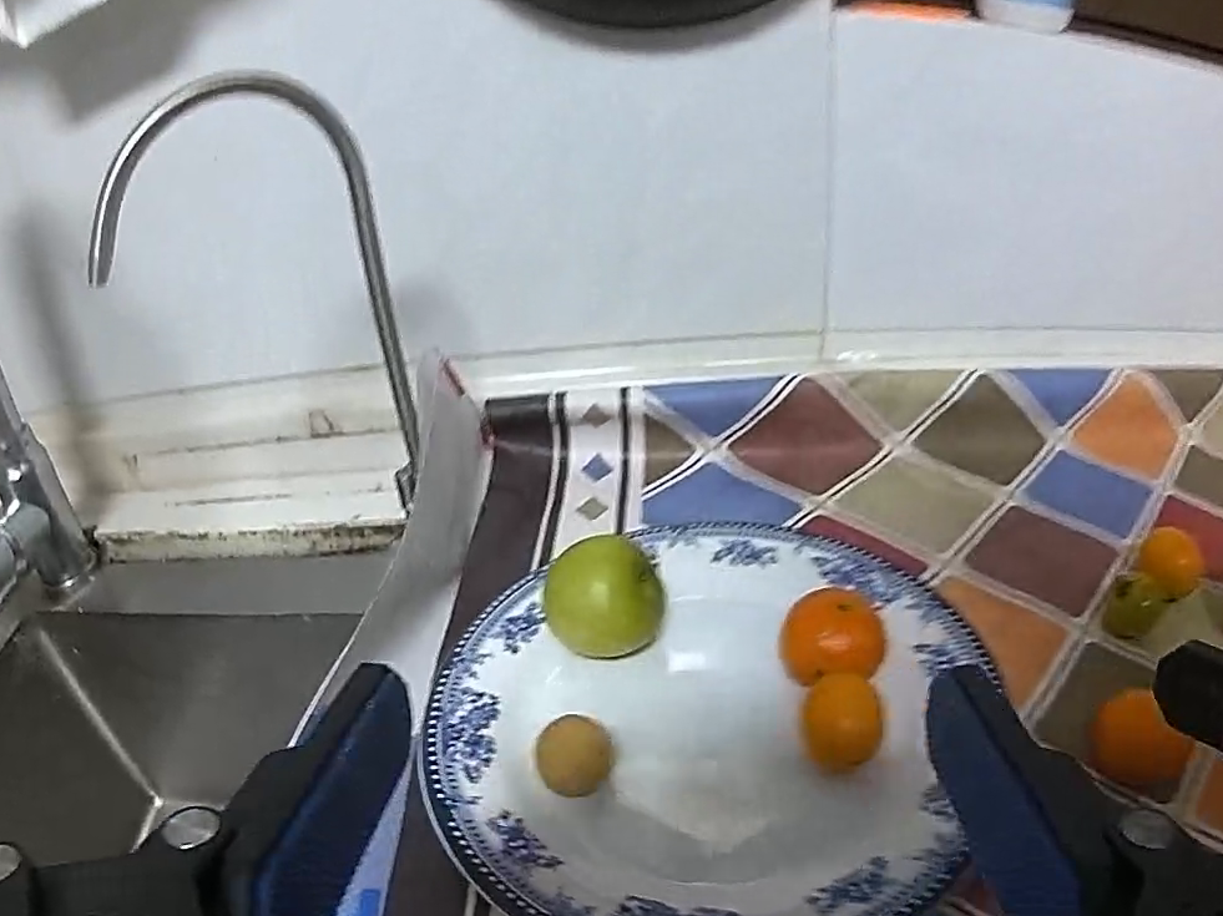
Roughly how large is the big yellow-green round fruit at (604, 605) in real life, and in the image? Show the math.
Actual span ≈ 4.8 cm
Edges: (579, 542), (624, 654)
Span in the image = sqrt((624 - 579)^2 + (654 - 542)^2) = 121 px
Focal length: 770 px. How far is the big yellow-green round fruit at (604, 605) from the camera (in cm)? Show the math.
Depth = focal length * actual span / span in the image = 770 * 4.8 / 121 = 30.5 cm
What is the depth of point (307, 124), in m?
0.35
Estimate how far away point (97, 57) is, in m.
0.31
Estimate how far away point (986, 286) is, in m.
0.43
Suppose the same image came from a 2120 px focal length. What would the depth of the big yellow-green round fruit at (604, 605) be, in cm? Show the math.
Depth = focal length * actual span / span in the image = 2120 * 4.8 / 121 = 84.1 cm
